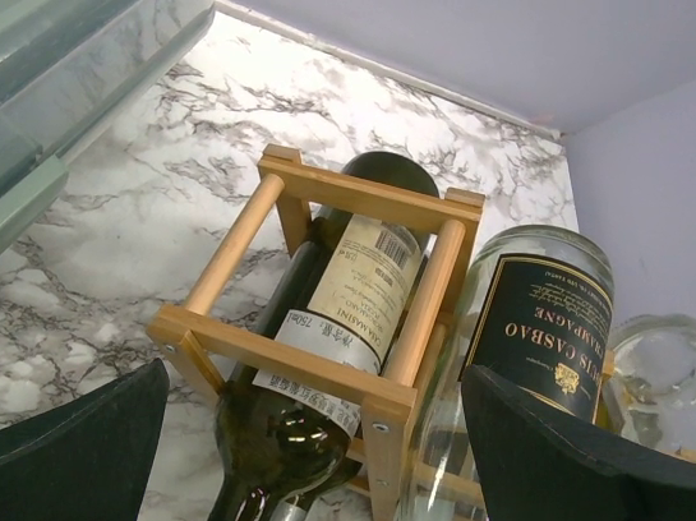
The bottle near (336, 305) sits 11.6 cm from the gripper's fingertips.
